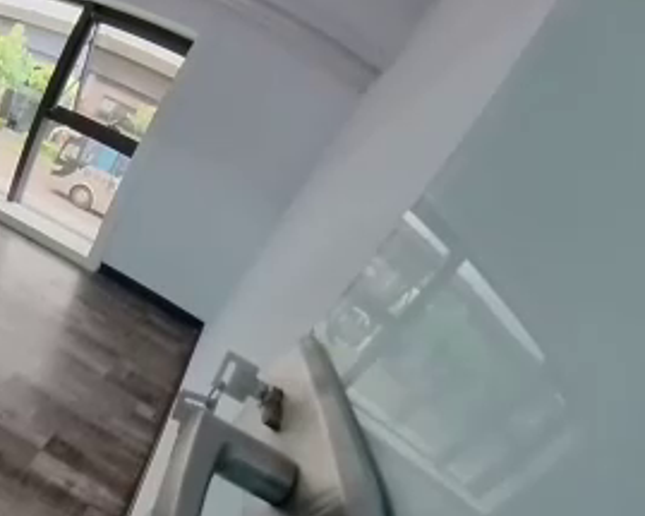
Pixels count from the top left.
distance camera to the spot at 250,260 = 8 feet
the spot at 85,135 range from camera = 8 feet
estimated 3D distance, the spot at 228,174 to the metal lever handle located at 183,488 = 8 feet
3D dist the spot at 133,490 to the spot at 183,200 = 6 feet
